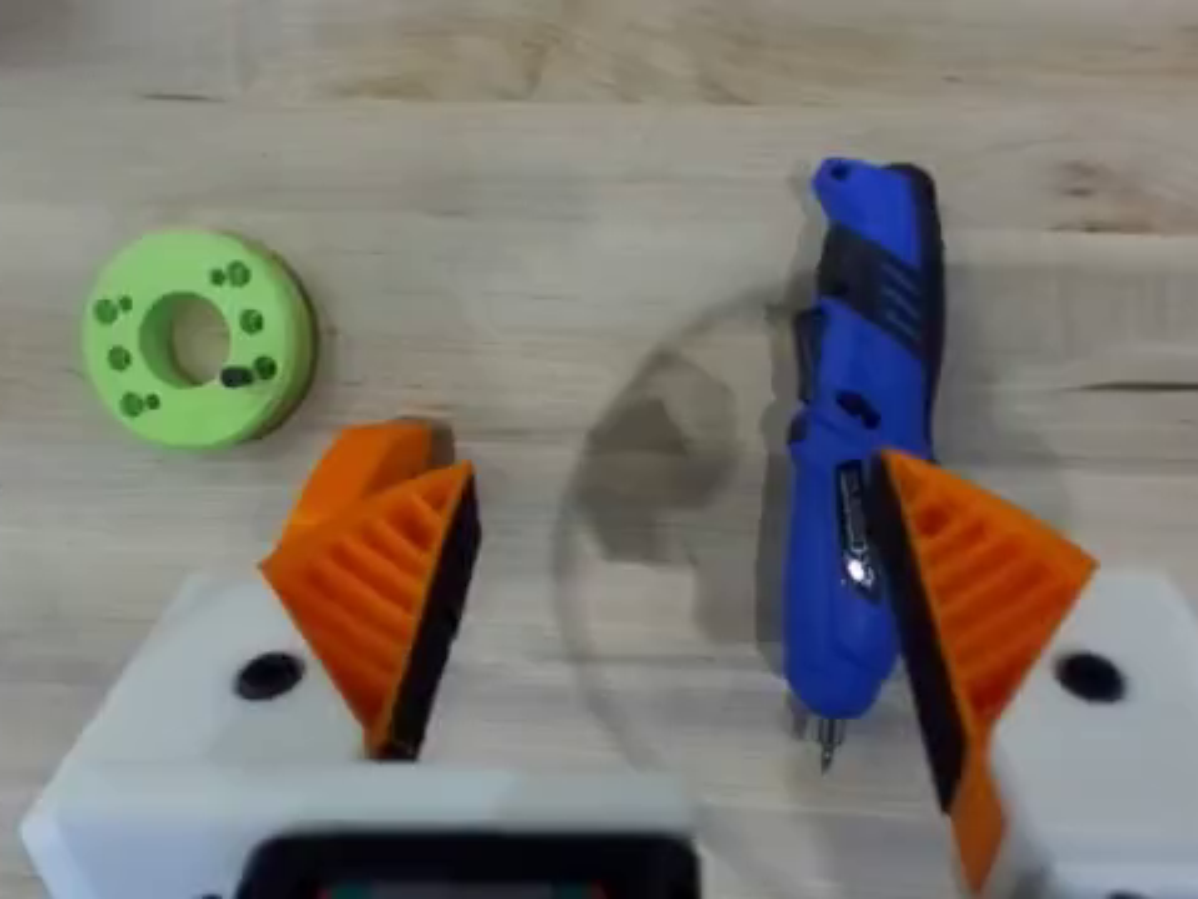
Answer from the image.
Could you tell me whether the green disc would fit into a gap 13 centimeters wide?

yes

